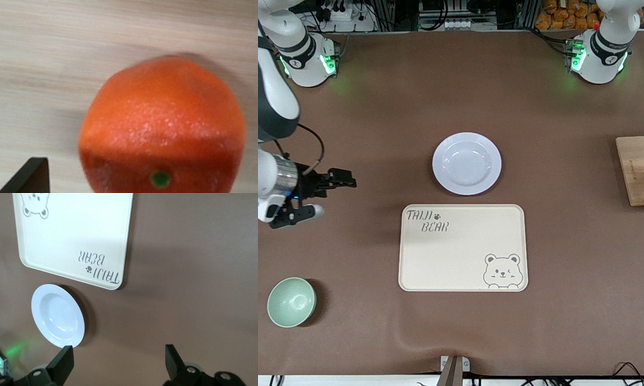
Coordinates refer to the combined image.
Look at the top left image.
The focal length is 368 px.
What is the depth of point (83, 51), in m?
0.189
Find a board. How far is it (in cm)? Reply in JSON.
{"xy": [17, 57], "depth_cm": 19.2}
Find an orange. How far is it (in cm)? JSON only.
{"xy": [161, 140], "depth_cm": 14.1}
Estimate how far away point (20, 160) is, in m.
0.211
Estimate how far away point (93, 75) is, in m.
0.193
